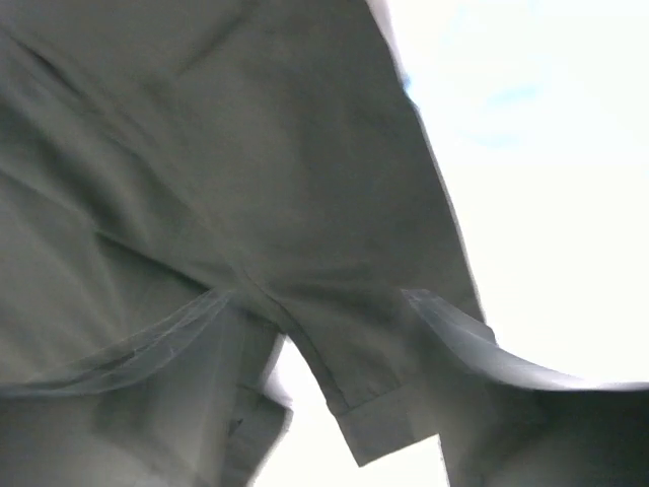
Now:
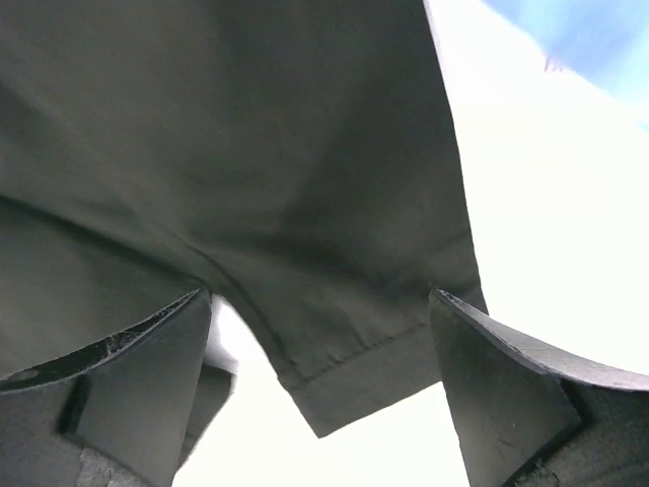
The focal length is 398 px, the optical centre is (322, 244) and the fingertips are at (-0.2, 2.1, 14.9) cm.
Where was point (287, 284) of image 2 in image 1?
[336, 328]
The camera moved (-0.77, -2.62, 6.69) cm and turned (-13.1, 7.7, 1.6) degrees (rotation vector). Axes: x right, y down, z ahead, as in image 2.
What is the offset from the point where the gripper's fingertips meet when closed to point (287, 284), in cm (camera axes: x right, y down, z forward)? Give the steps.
In image 1: (336, 328)
Lens distortion: small
Corrected for the turn = (336, 328) rotated by (13.1, -7.7, -1.6) degrees = (283, 236)
Parallax in y = 236 - 284 = -48 px
Pixels from centre = 236 - 244 = -8 px
Depth = (focal length · move down - pixels from centre · move ahead) / parallax = (398 · (-2.62) - (-8) · 6.69) / (-48) = (-1042.76 - (-53.52)) / (-48) = -989.24 / (-48) = 20.6 cm
Right of the camera = (x - centre x) · depth / focal length = (287 - 322) · 20.6 / 398 = -1.8 cm
Down from the camera = (y - centre y) · depth / focal length = (284 - 244) · 20.6 / 398 = 2.1 cm
Offset = (right, down, depth) - fingertips = (-1.8, 2.1, 20.6) - (-0.2, 2.1, 14.9) = (-1.6, 0.0, 5.7) cm
Would closing now pinch that exact spot? no
